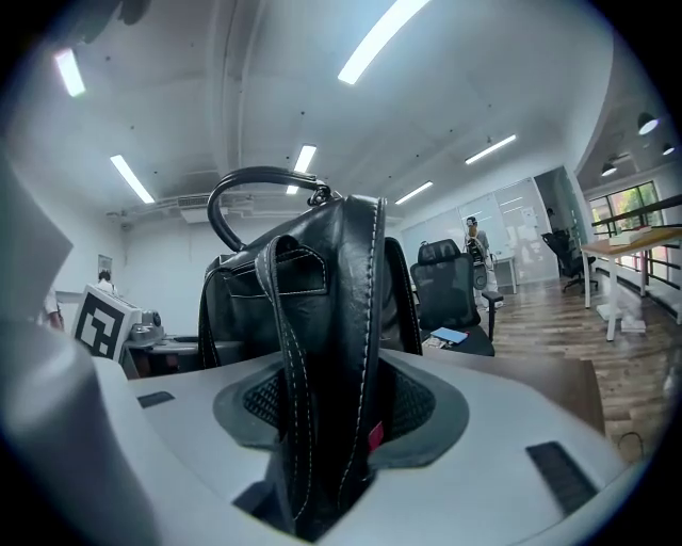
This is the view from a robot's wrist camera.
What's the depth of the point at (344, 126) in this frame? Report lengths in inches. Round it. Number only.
94
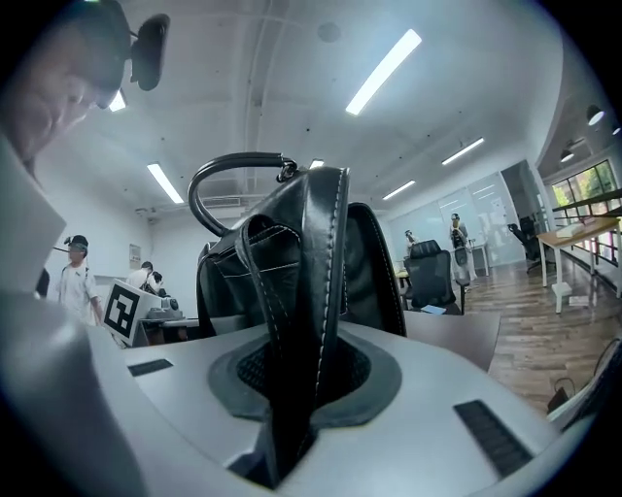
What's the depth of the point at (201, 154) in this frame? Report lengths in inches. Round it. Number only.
83
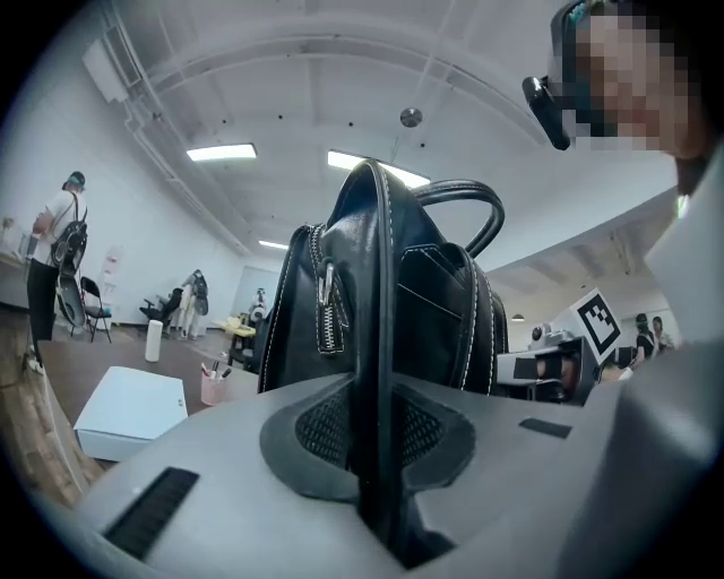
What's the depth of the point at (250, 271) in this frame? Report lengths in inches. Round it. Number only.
198
